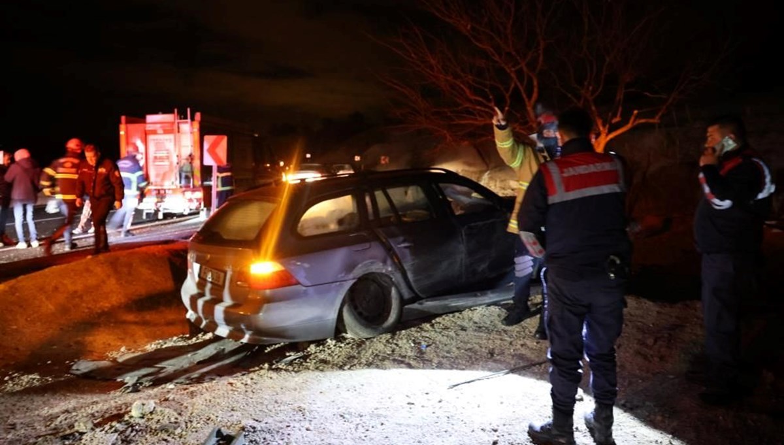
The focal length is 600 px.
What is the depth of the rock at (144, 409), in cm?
374.2
